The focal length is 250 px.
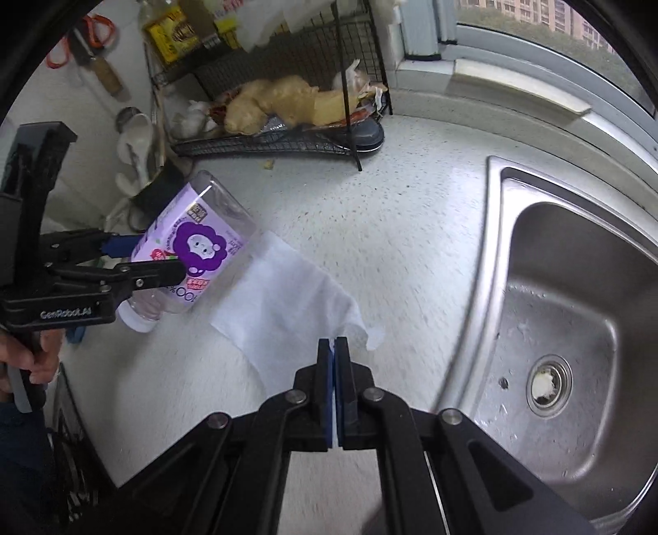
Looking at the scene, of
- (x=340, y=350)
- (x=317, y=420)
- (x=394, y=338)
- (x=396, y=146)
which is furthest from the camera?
(x=396, y=146)

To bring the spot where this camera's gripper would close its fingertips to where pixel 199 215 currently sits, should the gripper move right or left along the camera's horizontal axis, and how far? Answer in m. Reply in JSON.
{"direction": "left", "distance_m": 0.105}

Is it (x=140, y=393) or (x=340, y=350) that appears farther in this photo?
(x=140, y=393)

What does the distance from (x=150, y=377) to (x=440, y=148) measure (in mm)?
427

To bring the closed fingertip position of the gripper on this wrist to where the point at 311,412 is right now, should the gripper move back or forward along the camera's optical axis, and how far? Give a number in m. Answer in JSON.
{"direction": "back", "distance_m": 0.055}

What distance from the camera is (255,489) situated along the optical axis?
40 millimetres

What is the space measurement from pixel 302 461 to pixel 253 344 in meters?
0.112

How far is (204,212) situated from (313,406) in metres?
0.170

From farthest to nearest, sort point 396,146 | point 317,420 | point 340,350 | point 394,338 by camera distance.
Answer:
1. point 396,146
2. point 394,338
3. point 340,350
4. point 317,420

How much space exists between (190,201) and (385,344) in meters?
0.184

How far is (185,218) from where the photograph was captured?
172 mm

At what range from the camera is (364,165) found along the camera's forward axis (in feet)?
0.800

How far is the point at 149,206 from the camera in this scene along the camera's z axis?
30.8 cm

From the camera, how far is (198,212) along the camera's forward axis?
175 mm

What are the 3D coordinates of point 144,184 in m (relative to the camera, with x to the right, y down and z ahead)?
(-0.281, -0.146, 0.283)

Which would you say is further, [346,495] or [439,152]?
[439,152]

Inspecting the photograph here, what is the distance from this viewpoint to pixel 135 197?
0.284m

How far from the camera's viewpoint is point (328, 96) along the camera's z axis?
219mm

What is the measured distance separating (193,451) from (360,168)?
264 millimetres

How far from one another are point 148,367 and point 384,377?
0.270 metres

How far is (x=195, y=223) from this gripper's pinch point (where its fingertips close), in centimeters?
14.6

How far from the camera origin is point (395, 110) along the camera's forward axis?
276mm

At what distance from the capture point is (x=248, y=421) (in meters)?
0.068

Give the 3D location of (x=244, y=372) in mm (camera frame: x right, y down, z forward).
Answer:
(-78, 82, 209)

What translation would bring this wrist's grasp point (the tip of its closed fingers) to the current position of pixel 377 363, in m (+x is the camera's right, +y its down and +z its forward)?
(0.033, 0.022, 0.042)

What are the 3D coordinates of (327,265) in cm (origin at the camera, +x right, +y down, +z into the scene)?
(-0.2, -1.4, 21.3)

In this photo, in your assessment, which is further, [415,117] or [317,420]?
[415,117]
